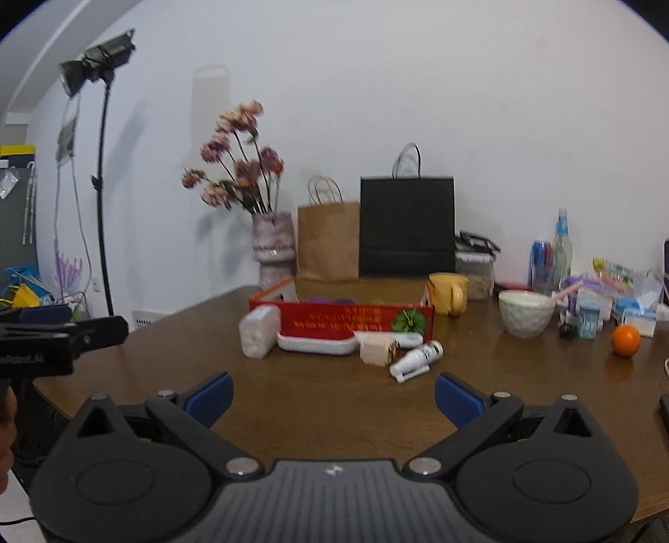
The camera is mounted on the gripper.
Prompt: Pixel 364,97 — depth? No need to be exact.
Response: 0.82 metres

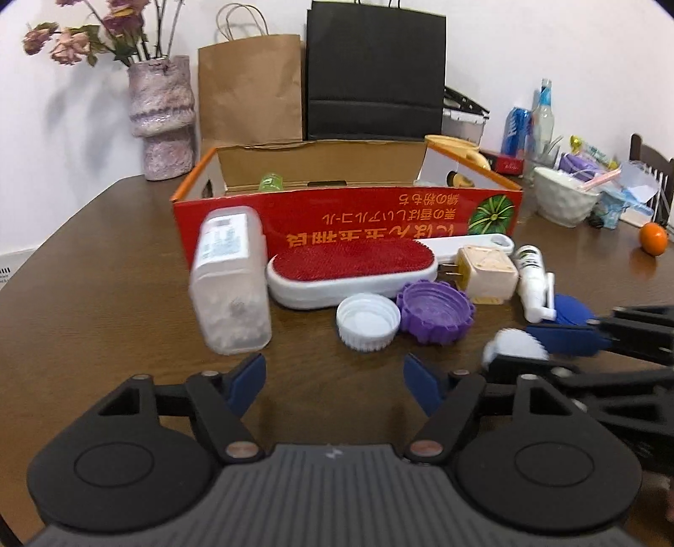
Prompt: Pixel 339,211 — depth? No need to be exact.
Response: 0.25 metres

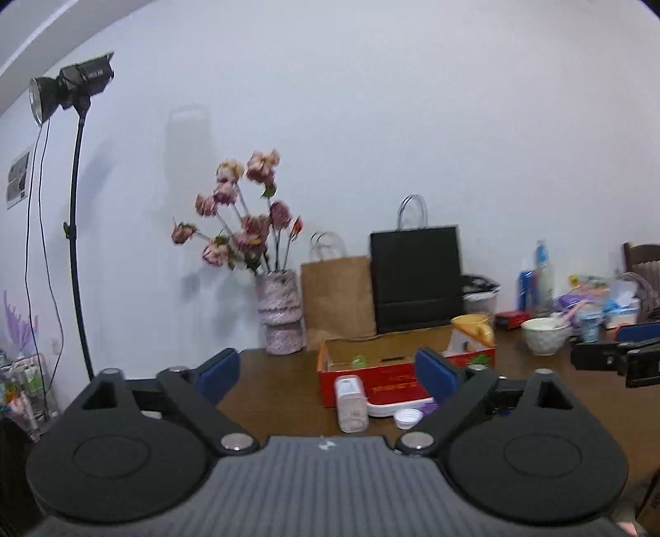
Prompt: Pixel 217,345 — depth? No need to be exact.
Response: 1.02 metres

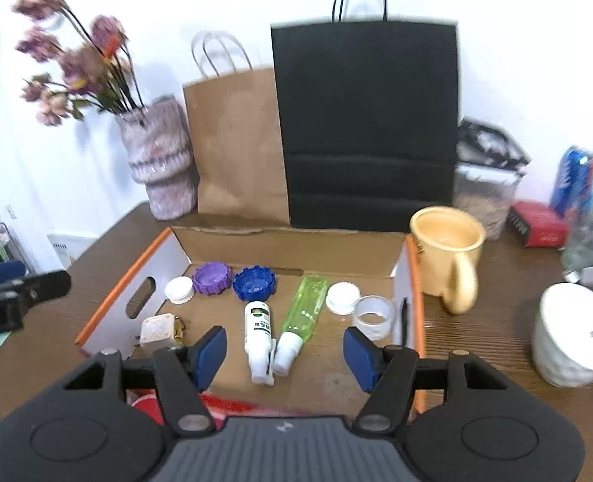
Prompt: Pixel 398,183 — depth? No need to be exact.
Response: 0.42 metres

